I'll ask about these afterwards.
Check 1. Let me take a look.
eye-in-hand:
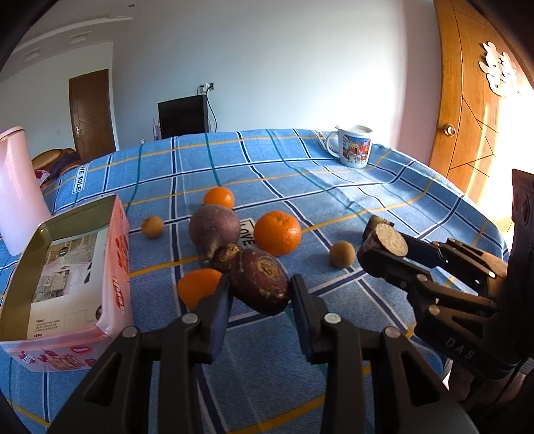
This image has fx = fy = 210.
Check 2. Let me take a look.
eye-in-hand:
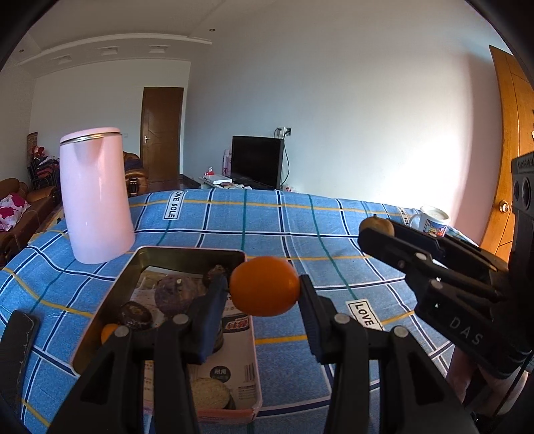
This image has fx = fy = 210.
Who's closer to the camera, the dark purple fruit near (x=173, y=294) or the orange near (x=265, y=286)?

Between the dark purple fruit near (x=173, y=294) and the orange near (x=265, y=286), the one closer to the camera is the orange.

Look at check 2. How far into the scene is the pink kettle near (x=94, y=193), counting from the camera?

Measured from the camera, the pink kettle near (x=94, y=193) is 9.1 inches away.

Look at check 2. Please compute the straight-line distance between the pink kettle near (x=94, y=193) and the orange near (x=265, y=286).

The distance of the pink kettle near (x=94, y=193) from the orange near (x=265, y=286) is about 11.7 inches.

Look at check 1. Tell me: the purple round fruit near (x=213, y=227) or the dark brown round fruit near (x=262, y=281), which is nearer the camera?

For the purple round fruit near (x=213, y=227) versus the dark brown round fruit near (x=262, y=281), closer to the camera is the dark brown round fruit.

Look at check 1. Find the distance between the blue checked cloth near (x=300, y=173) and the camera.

The distance between the lens and the blue checked cloth near (x=300, y=173) is 14.8 inches.

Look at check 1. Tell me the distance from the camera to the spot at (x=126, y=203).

The estimated depth of the spot at (x=126, y=203) from the camera is 11.1 inches.

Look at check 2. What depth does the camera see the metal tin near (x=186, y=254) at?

The camera sees the metal tin near (x=186, y=254) at a depth of 10.1 inches.

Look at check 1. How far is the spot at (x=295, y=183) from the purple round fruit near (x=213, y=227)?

The 3D distance between the spot at (x=295, y=183) and the purple round fruit near (x=213, y=227) comes to 8.3 inches.

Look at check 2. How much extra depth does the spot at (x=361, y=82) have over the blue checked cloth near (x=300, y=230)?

The depth of the spot at (x=361, y=82) minus the depth of the blue checked cloth near (x=300, y=230) comes out to 24.0 inches.

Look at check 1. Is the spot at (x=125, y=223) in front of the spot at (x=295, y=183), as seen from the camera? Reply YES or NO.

YES

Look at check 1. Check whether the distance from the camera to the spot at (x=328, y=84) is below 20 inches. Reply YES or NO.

NO

